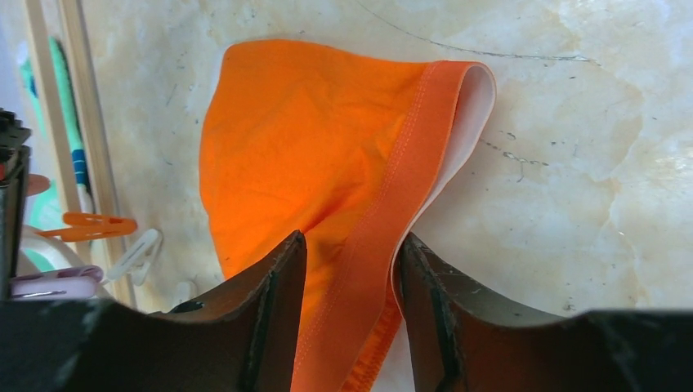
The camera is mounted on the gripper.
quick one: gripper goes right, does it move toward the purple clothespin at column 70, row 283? no
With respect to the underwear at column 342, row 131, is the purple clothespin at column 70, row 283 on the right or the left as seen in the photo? left
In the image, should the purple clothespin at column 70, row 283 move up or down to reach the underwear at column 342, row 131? up
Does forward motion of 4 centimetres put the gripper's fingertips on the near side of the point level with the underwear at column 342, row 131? yes
